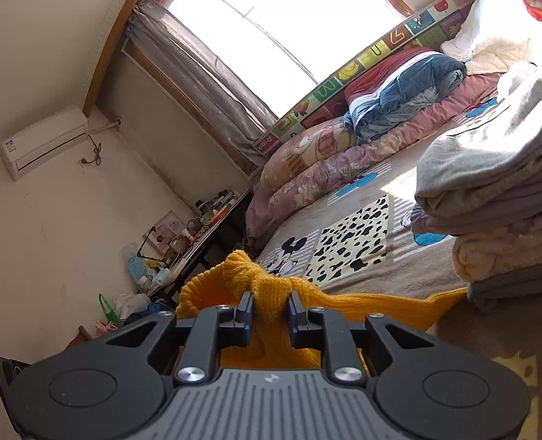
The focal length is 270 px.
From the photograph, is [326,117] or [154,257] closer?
[326,117]

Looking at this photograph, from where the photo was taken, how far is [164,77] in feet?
5.48

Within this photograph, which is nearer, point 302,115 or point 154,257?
point 302,115

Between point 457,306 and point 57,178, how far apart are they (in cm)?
239.4

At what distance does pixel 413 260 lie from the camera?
16.92 inches

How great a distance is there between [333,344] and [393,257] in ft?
1.56

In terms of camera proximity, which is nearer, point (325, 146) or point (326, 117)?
point (325, 146)

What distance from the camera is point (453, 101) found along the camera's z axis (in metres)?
0.73

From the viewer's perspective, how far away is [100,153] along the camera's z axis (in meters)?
1.95

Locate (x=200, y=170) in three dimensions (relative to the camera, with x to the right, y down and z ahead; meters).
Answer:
(-0.560, -0.397, 2.076)

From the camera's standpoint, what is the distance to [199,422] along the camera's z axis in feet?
0.13

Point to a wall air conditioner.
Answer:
(45, 142)

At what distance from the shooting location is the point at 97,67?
1.61m

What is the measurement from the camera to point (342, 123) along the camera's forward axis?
3.804 ft

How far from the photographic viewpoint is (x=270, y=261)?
1.02m

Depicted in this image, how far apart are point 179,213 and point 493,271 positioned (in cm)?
228.5

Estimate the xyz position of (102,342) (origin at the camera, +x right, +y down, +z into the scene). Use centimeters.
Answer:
(-4.9, 3.5, 6.0)

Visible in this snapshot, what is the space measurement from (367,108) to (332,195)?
391mm
